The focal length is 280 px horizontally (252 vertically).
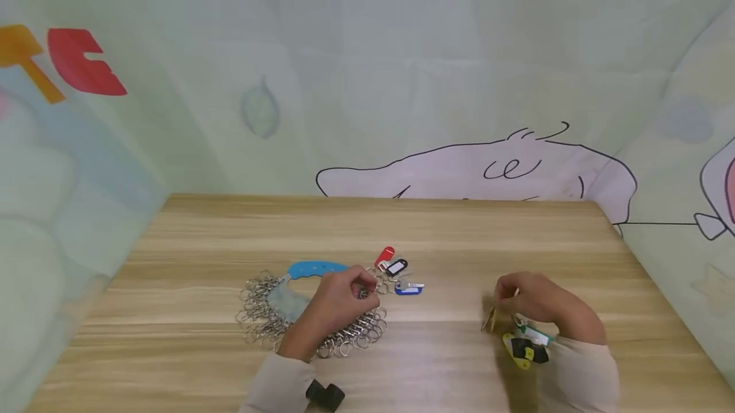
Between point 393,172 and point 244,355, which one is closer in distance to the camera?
point 244,355

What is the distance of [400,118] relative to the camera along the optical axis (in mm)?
463

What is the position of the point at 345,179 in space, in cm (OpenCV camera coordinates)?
(-7.1, -6.4, 60.3)

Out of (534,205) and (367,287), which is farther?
(534,205)

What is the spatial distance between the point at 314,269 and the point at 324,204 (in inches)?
6.58

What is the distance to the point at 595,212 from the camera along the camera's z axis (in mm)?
654

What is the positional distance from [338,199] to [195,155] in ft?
0.938

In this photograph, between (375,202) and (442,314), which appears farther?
(375,202)

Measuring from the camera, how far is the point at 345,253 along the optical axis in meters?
0.540

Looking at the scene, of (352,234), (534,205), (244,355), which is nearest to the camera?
(244,355)

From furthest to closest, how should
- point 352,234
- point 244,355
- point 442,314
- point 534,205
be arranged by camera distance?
1. point 534,205
2. point 352,234
3. point 442,314
4. point 244,355

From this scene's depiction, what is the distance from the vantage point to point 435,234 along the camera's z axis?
59.0cm

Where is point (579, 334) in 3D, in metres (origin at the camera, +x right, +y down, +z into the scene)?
(0.235, 0.167, 0.329)

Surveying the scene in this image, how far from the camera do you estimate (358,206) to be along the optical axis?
0.624 m

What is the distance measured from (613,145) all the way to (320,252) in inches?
24.37

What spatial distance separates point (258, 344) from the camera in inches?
16.89

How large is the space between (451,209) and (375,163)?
21.5 cm

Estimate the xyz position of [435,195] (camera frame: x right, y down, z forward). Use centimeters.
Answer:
(13.1, -2.9, 65.3)

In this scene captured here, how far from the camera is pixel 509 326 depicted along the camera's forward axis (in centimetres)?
47.2

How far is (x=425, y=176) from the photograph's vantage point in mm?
598

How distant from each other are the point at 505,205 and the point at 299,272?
0.486m

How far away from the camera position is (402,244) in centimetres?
57.1

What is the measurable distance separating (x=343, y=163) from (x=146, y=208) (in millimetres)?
404
